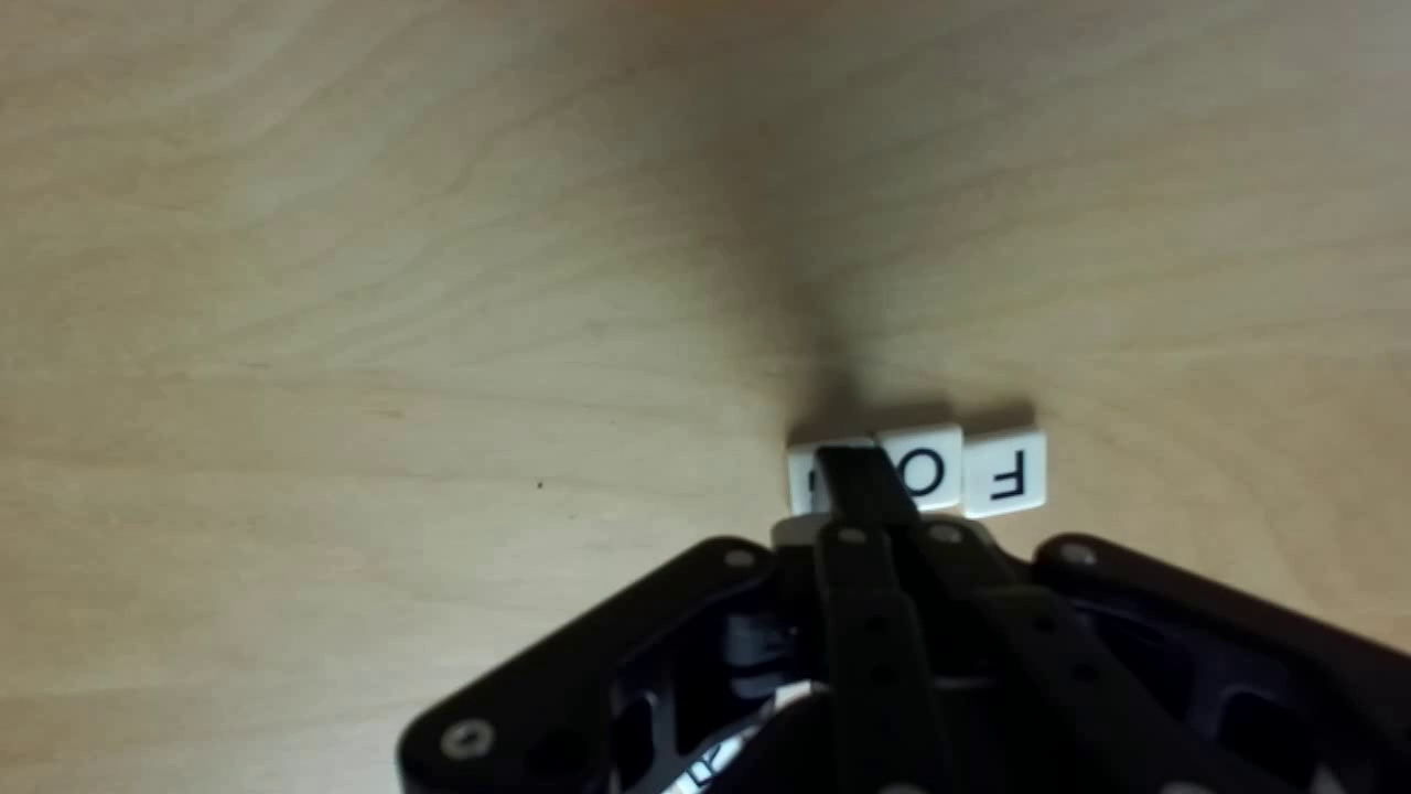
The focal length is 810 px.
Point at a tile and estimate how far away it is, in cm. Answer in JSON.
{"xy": [1006, 455], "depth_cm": 17.3}
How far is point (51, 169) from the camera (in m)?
0.138
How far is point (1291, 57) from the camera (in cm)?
15.4
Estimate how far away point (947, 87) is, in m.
0.149
